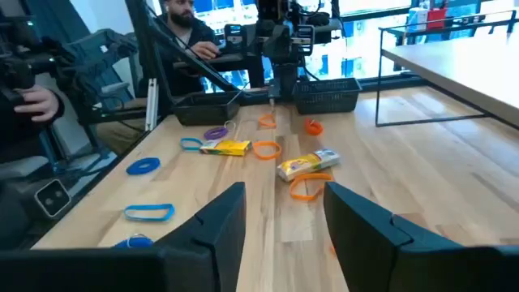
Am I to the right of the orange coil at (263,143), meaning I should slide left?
Yes
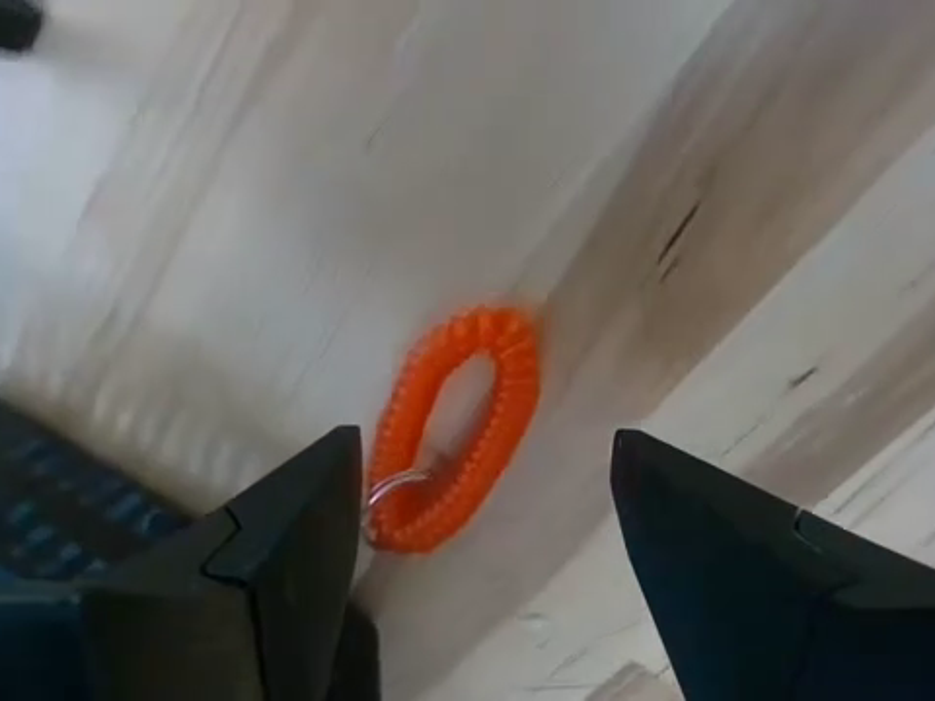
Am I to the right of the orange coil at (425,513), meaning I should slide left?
Yes
